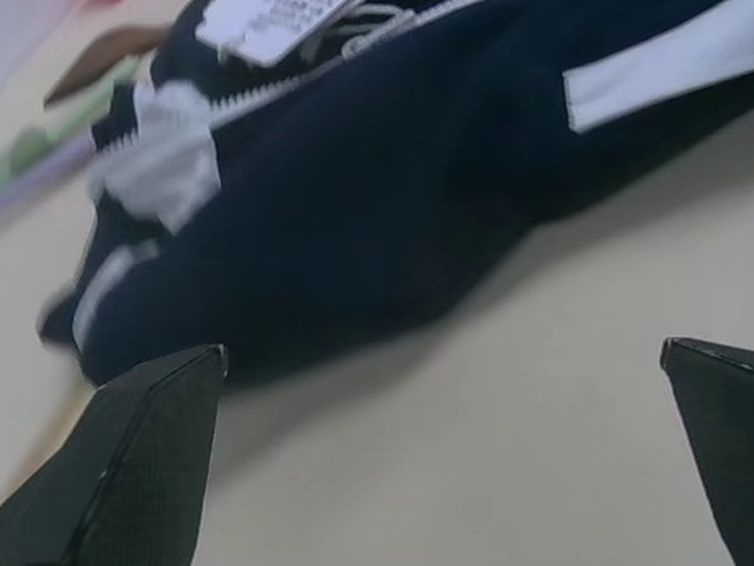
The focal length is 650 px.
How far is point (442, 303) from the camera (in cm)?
20.0
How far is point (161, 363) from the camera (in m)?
0.089
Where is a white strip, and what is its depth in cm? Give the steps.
Location: (123, 259)
Edges: (72, 331), (142, 243)
Span in pixels = sqrt((142 - 72)^2 + (331 - 243)^2) = 112 px
Physical span: about 3.9 cm
Depth = focal length * physical span / span in pixels = 650 * 3.9 / 112 = 22.6 cm
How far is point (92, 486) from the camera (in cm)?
6.2
